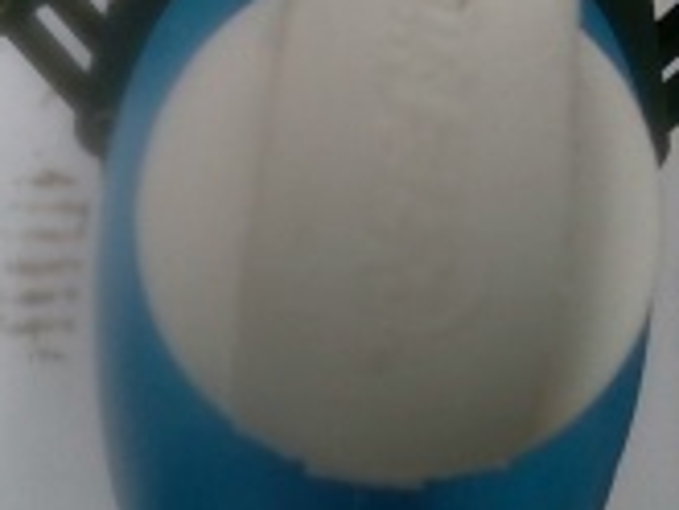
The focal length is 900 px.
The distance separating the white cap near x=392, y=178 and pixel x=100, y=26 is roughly 7.2 centimetres.
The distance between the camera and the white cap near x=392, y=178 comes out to 4.4 centimetres.
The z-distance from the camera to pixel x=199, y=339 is 5.1 centimetres.
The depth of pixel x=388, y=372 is 4.7 centimetres.
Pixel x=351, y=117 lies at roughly 4.4 centimetres from the camera.
